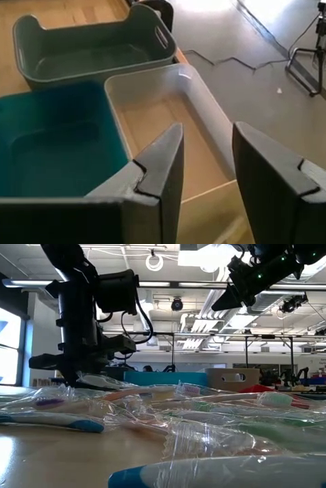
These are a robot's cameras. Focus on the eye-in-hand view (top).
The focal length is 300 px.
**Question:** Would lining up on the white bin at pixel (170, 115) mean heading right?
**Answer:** No.

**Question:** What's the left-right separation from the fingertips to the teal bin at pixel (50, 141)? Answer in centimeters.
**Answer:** It's 17.9 centimetres left.

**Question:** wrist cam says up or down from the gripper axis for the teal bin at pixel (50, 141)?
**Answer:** It has to go down to point at the teal bin at pixel (50, 141).

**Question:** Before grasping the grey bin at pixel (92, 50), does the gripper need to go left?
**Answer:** Yes.

